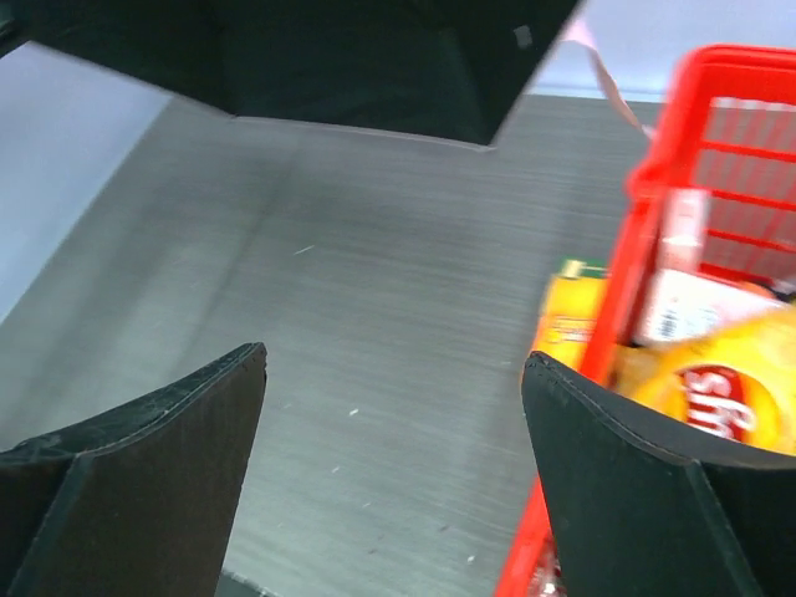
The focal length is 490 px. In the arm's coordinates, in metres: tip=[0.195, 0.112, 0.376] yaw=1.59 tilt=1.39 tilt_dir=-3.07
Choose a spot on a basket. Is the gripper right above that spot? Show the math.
Basket: pixel (725, 139)
Going straight down, the gripper lands at: (488, 502)
Offset right in the image ≈ 0.230 m
Offset up in the image ≈ 0.259 m
Image right, in the arm's axes = (cos(yaw), sin(yaw)) = (cos(1.59), sin(1.59)) = (-0.019, 1.000)
Image up, in the arm's axes = (-sin(yaw), cos(yaw)) = (-1.000, -0.019)
Move = offset right × image right + offset up × image up = 0.230 × (-0.019, 1.000) + 0.259 × (-1.000, -0.019) = (-0.263, 0.225) m
New position = tip + move = (0.195, 0.112) + (-0.263, 0.225) = (-0.068, 0.337) m
Length of the move = √((-0.263)² + 0.225²) = 0.346 m
Lined up (within 0.02 m)? 0.346 ≥ 0.02, so no
